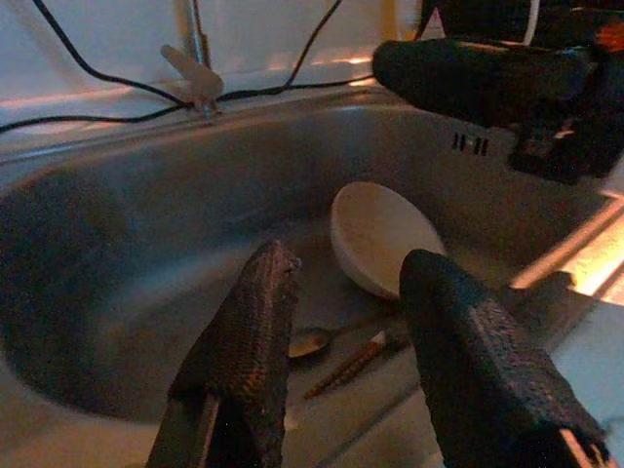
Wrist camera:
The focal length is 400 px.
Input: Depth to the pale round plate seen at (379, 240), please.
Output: Relative to the camera, the pale round plate seen at (379, 240) sits at a depth of 50.2 cm.
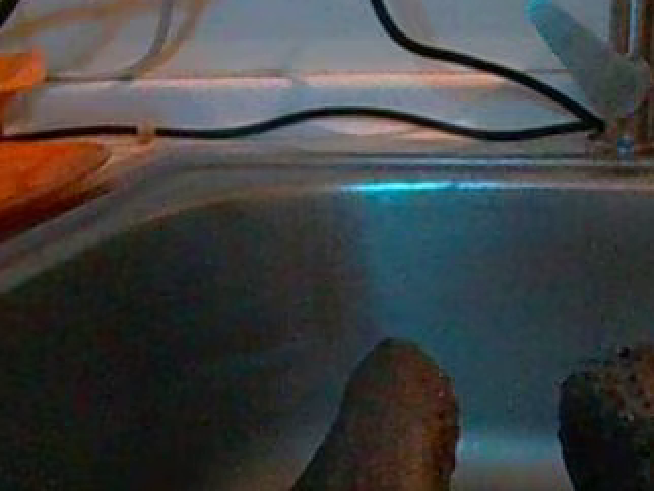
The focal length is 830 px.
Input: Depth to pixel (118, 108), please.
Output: Relative to the camera, pixel (118, 108) sits at a depth of 58.2 cm.
